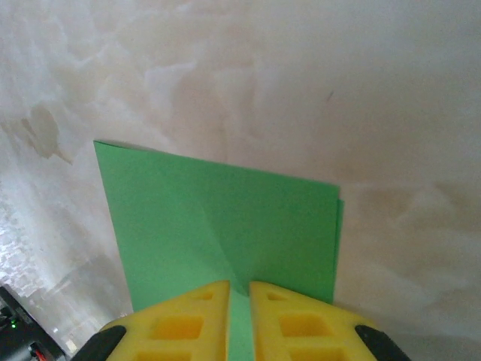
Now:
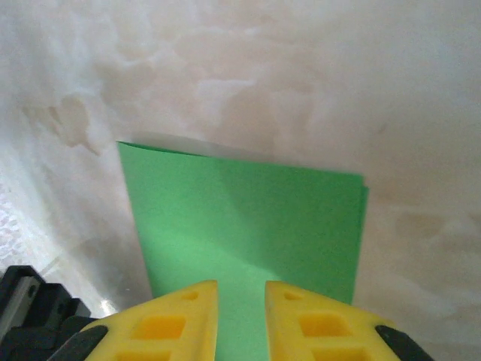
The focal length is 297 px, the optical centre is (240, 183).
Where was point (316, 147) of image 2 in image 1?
[266, 127]
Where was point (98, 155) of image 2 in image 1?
[71, 164]
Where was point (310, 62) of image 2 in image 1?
[246, 31]
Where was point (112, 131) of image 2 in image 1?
[78, 136]
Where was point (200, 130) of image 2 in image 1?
[155, 124]
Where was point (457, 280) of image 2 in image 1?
[434, 262]
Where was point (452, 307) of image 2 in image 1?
[432, 293]
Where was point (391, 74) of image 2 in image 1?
[329, 30]
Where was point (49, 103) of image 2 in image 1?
[21, 115]
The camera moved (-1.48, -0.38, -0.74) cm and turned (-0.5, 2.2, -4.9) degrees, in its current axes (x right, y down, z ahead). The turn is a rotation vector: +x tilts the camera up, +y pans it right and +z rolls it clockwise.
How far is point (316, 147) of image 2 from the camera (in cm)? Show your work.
Same point in image 1: (266, 127)
Lens distortion: small
Without the rotation = (266, 127) rotated by (0.5, -2.2, 4.9) degrees = (259, 126)
Shift in x = 259 − 316 = -57 px
Pixels from centre = 259 − 240 = 19 px
Depth = (focal length × move right − pixels from centre × move ahead) ÷ shift = (297 × (-1.48) − 19 × (-0.74)) ÷ (-57) = (-439.56 − (-14.06)) ÷ (-57) = -425.5 ÷ (-57) = 7.5 cm
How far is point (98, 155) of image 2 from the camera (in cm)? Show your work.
Same point in image 1: (71, 164)
Lens distortion: small
Without the rotation = (71, 164) rotated by (0.5, -2.2, 4.9) degrees = (58, 146)
Shift in x = 58 − 98 = -40 px
Pixels from centre = 58 − 240 = -182 px
Depth = (focal length × move right − pixels from centre × move ahead) ÷ shift = (297 × (-1.48) − (-182) × (-0.74)) ÷ (-40) = (-439.56 − 134.68) ÷ (-40) = -574.24 ÷ (-40) = 14.4 cm
